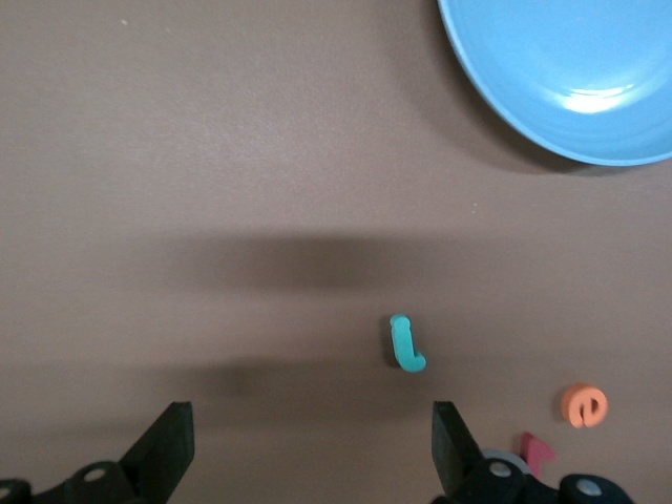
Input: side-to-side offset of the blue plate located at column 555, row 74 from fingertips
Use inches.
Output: right by 5.0
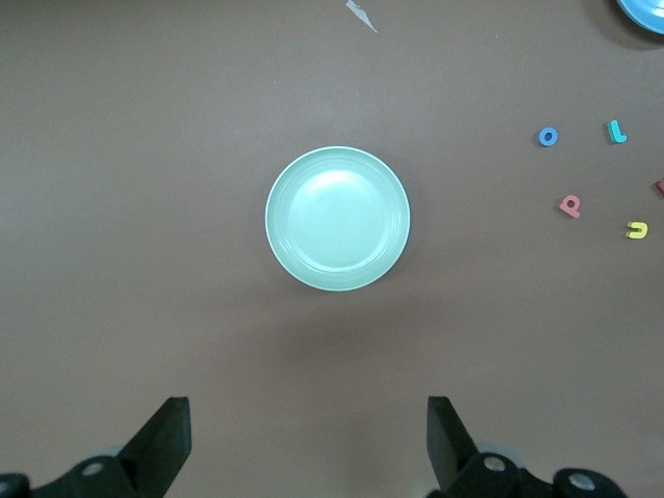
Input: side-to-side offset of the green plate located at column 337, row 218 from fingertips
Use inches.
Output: right by 0.5
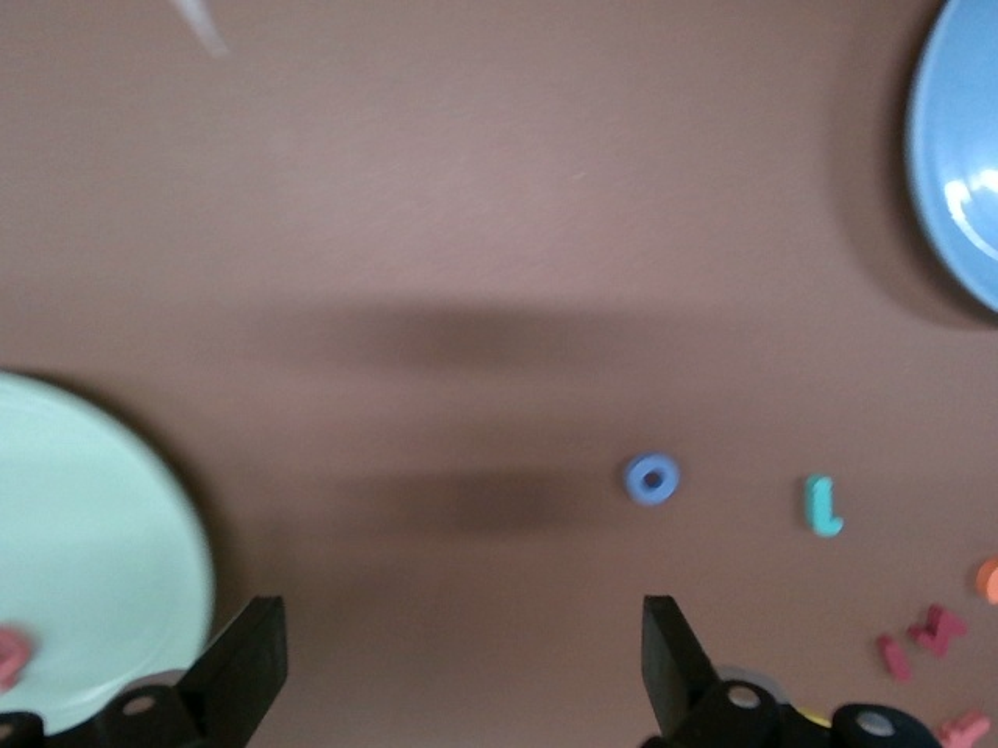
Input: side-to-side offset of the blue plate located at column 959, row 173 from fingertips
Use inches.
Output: right by 8.8
